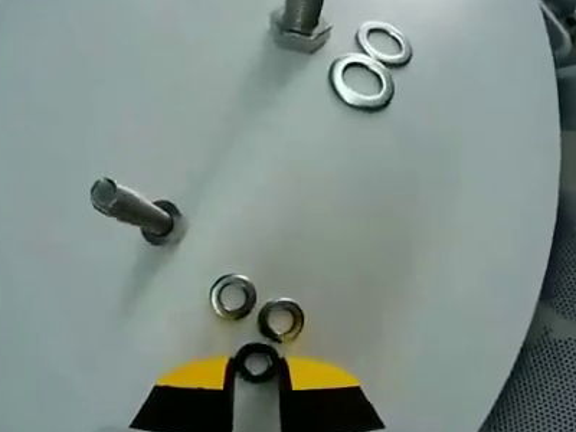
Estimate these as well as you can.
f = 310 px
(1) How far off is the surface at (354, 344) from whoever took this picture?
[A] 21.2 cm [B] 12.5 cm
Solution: B
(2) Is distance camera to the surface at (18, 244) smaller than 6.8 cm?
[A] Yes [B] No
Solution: B
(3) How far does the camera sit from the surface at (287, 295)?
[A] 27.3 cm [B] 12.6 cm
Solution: B
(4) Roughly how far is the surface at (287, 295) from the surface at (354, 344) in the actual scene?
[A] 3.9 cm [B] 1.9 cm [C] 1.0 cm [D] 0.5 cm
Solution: A
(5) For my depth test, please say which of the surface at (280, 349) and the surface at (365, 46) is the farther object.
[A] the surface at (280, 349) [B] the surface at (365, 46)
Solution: B
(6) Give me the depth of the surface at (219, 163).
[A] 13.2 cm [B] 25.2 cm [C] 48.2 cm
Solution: A
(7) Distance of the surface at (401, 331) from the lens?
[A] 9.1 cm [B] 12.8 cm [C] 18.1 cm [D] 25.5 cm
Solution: B
